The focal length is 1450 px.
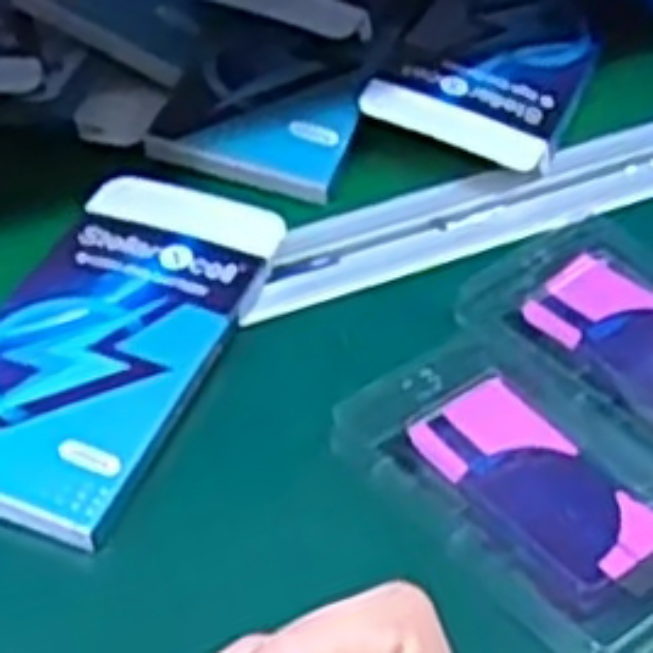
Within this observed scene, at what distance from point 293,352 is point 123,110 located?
5.95 inches

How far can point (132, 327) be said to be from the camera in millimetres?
515

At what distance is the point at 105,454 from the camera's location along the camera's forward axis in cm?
47.5

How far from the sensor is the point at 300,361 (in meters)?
0.516

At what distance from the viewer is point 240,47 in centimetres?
62.2

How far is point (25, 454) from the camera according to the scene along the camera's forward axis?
0.473 m

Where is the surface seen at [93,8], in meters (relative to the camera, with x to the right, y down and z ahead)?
(-0.097, -0.132, 0.636)

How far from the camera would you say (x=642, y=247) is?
556 mm

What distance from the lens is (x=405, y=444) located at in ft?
1.598

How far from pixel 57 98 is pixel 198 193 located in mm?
85

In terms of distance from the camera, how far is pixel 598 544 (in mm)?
456

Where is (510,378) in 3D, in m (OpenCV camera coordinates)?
(0.065, 0.019, 0.513)

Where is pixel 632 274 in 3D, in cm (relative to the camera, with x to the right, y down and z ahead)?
(11.6, -2.0, 54.8)

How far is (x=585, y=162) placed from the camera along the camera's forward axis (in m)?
0.634

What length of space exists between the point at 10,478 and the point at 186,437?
5.9cm

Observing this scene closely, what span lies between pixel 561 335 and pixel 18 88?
0.241 metres
